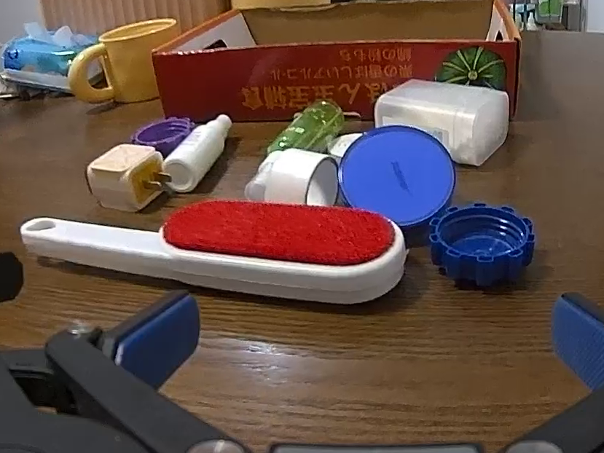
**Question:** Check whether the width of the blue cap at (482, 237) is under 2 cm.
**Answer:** No

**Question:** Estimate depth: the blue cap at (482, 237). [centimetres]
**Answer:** 28.2 cm

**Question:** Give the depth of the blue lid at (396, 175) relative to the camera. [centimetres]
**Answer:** 30.6 cm

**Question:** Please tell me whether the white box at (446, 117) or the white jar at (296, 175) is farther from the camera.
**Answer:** The white box

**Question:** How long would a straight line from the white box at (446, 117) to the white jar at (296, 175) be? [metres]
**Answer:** 0.128 m

